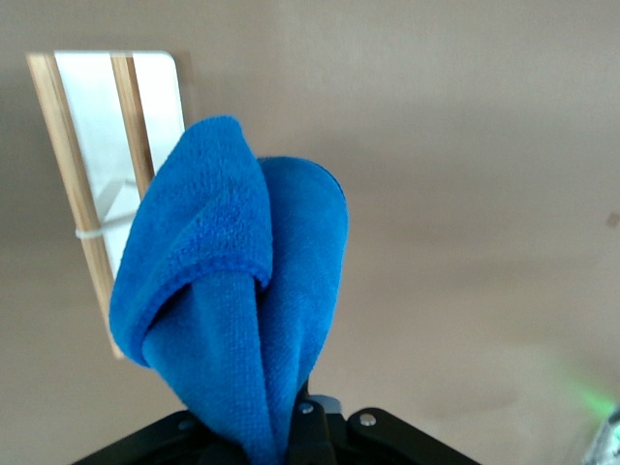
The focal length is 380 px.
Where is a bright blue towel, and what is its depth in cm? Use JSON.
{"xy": [233, 334], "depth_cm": 10.7}
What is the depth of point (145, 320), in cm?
11.9
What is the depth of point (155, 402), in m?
0.514
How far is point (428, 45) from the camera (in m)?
0.417
